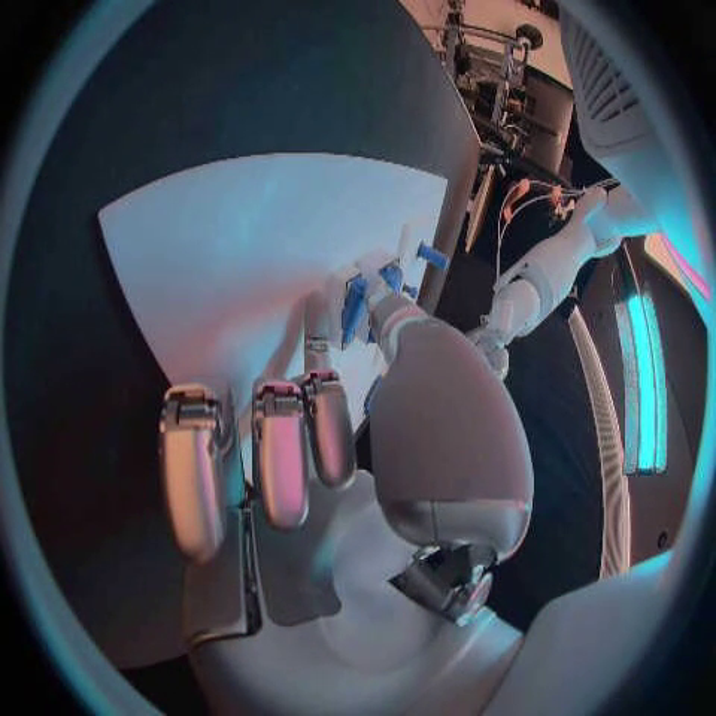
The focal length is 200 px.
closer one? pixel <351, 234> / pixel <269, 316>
Pixel <269, 316>.
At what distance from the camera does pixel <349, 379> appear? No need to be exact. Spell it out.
Ten inches.
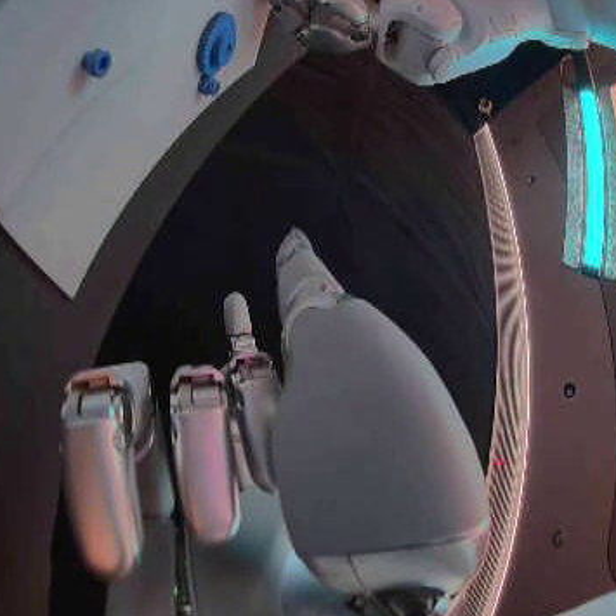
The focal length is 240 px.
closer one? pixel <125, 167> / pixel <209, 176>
Pixel <125, 167>.
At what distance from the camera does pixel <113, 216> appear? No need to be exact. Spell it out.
Seven inches.
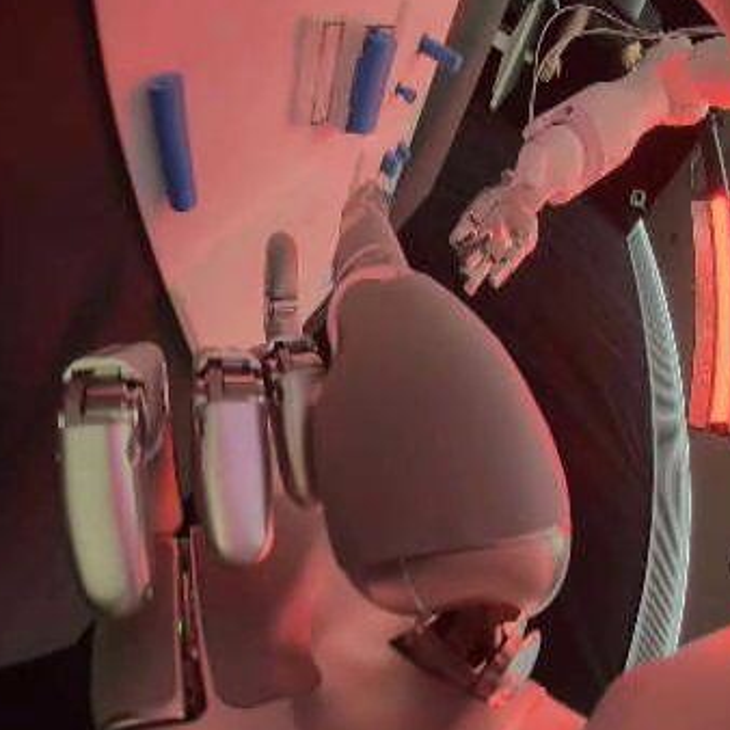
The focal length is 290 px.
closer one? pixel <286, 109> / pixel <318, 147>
Pixel <286, 109>.
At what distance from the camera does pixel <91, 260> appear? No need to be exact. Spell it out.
Four inches.
